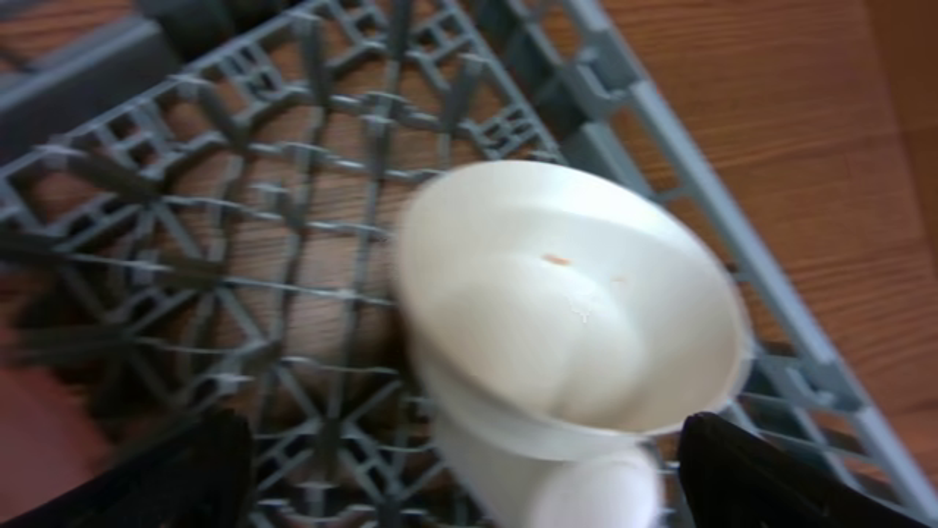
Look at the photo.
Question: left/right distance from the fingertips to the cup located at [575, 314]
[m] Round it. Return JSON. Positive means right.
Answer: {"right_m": 0.04}

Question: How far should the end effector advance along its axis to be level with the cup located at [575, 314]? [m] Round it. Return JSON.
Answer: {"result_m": 0.10}

